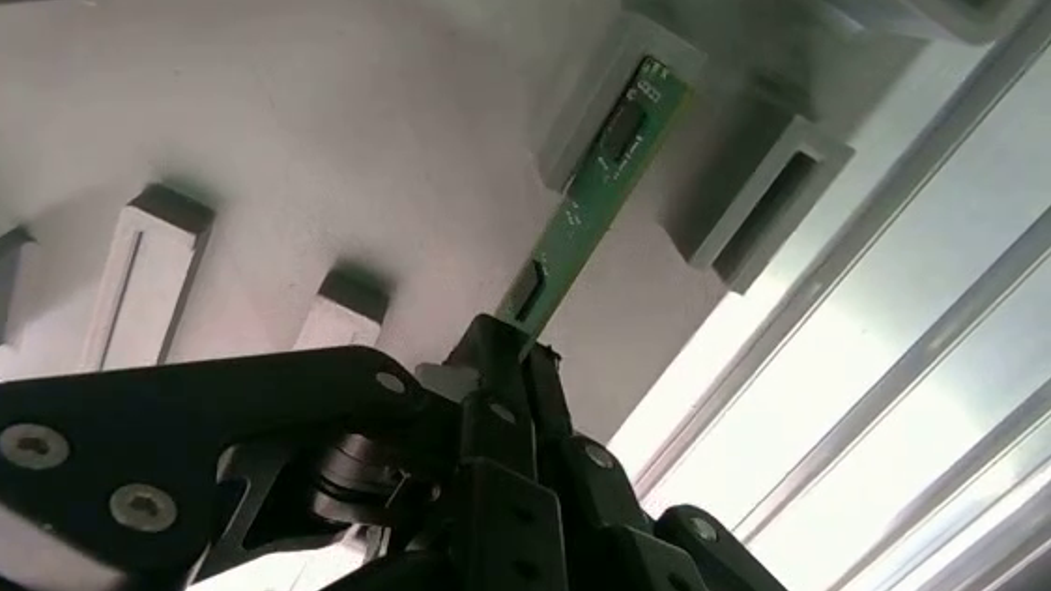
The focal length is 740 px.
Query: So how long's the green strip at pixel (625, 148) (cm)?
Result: Around 5.8cm
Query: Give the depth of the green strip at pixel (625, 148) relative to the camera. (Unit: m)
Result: Around 0.146m
